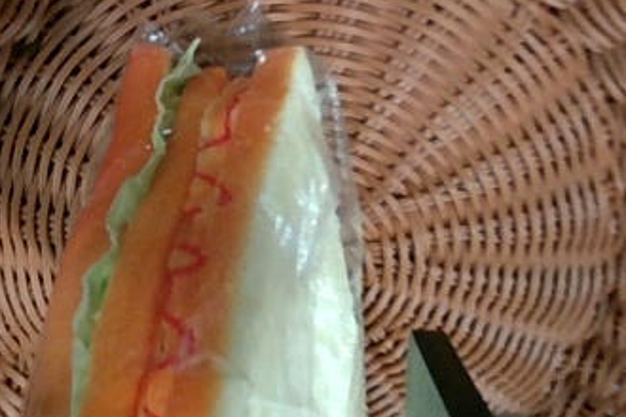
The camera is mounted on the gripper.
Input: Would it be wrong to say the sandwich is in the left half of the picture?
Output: No.
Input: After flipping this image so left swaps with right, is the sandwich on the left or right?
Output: Right.
